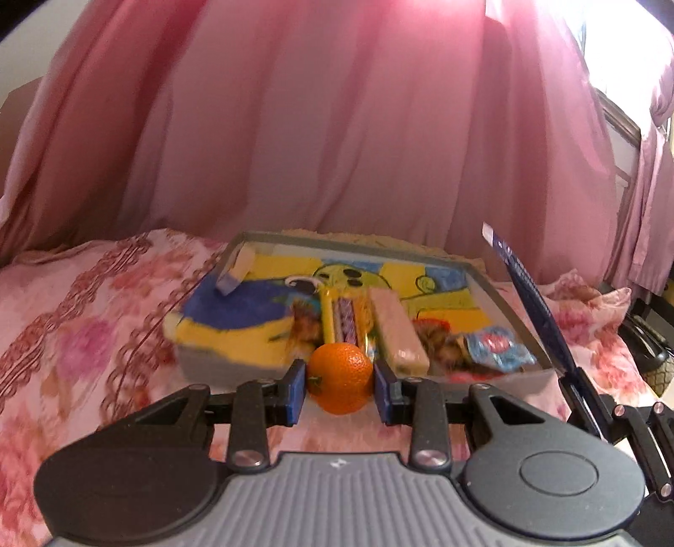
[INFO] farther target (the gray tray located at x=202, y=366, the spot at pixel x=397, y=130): The spot at pixel x=397, y=130
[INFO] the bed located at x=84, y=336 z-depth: 22.0 centimetres
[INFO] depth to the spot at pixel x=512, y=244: 54.4 centimetres
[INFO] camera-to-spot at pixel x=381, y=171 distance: 50.8 centimetres
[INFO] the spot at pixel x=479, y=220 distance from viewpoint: 56.4 centimetres
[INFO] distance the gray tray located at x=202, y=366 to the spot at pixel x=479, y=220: 55.4 centimetres
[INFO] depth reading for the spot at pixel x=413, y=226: 56.5 centimetres
